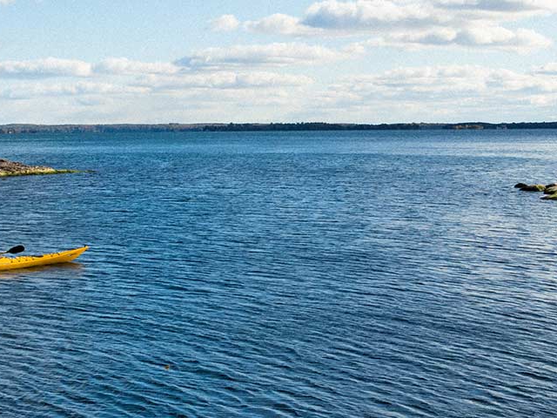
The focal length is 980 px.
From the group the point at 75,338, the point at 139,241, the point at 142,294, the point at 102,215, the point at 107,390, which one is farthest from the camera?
the point at 102,215

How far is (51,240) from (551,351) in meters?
28.6

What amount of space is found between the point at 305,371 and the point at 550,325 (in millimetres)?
8361

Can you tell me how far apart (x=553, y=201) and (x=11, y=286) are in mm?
44580

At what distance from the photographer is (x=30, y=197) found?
72.8m

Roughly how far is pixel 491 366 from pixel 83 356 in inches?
379

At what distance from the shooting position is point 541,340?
25.2 meters

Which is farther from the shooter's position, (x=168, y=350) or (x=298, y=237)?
(x=298, y=237)

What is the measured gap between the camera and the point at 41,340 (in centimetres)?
2517

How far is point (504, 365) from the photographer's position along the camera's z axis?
74.4 ft

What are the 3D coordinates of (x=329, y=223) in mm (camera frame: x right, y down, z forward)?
(2812, 793, 54026)

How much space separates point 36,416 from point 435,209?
46.8 metres

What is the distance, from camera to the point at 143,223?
54420 millimetres

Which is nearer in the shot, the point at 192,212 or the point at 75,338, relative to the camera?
the point at 75,338

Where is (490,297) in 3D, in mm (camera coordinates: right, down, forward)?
(6728, 2804, 31066)

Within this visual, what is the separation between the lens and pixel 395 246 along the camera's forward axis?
44.0 meters

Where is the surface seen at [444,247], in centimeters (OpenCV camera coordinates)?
(734, 171, 4333)

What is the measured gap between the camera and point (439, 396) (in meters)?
20.2

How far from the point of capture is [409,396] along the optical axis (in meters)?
20.2

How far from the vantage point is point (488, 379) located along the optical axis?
21.5m

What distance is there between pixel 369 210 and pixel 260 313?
35.0 meters

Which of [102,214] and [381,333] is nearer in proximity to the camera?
[381,333]

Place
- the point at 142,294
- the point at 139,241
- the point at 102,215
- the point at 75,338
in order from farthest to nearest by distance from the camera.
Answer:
the point at 102,215 → the point at 139,241 → the point at 142,294 → the point at 75,338
